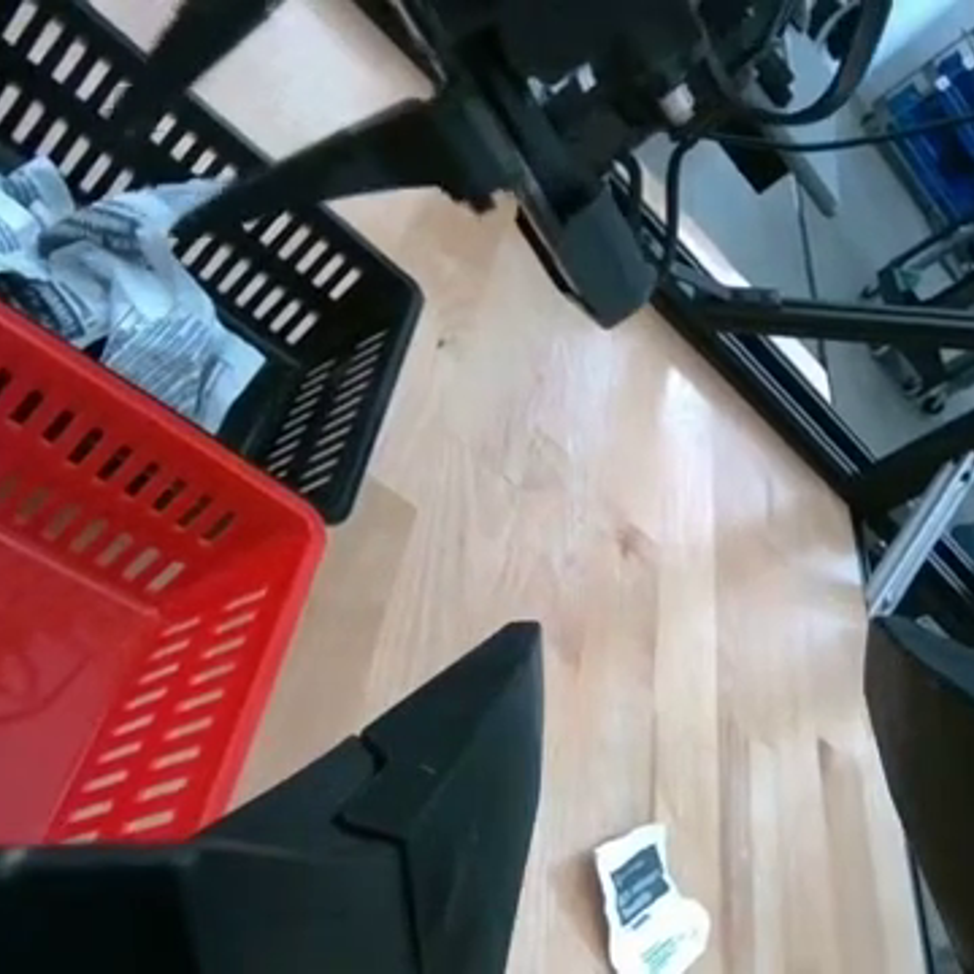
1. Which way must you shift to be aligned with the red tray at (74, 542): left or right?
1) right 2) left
2
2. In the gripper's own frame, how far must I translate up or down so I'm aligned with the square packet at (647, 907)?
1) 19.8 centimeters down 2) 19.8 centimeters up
1
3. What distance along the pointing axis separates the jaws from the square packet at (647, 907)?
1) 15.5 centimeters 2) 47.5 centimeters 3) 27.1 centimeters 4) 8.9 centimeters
1
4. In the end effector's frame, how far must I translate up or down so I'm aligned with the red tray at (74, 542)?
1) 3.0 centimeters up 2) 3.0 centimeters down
2
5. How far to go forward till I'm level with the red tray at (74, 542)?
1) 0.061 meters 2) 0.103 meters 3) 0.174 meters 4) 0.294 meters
2
